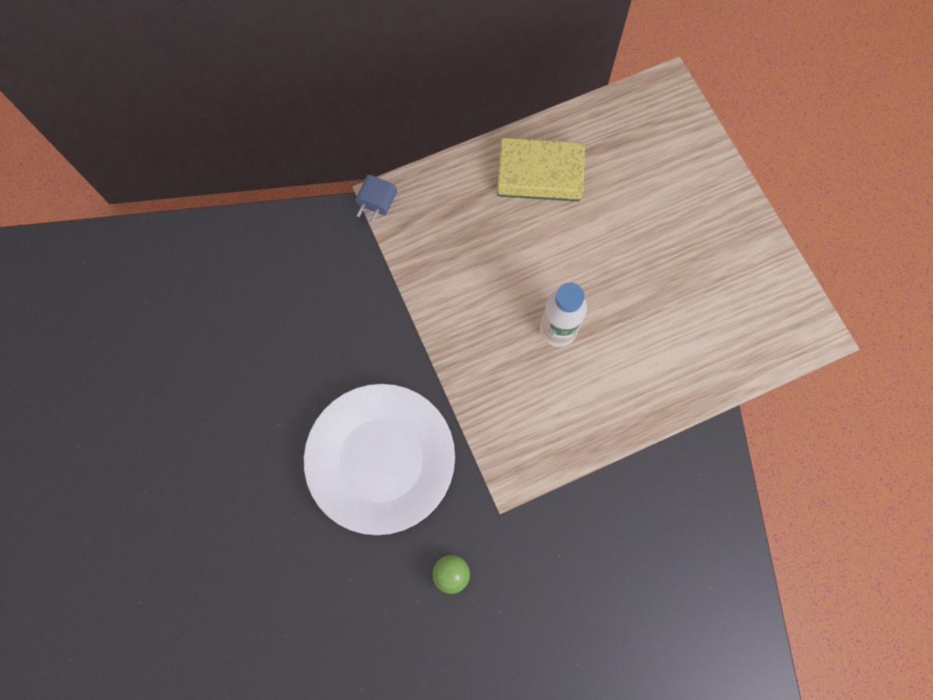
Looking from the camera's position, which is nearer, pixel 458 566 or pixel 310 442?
pixel 458 566

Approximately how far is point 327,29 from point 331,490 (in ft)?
2.43

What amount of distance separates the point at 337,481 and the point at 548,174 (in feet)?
1.47

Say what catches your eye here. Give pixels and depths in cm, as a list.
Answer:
- charger [375, 196]: 96.0 cm
- sponge [541, 169]: 96.4 cm

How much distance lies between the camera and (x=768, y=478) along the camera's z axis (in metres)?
1.48

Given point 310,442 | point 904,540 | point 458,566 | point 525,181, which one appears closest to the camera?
point 458,566

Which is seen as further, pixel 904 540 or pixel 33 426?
pixel 904 540

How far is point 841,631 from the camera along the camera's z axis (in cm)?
140.7

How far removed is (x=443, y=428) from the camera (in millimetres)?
885

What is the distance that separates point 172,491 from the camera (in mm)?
887

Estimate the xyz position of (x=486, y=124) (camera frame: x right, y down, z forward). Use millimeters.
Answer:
(38, -438, 1512)

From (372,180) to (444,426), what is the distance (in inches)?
12.65

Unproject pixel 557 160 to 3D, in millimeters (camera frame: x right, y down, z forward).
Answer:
(112, -235, 968)

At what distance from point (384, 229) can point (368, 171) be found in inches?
27.77

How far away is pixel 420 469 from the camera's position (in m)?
0.89

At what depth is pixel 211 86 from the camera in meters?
1.31

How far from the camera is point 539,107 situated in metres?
1.48

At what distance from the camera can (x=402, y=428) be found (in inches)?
35.50
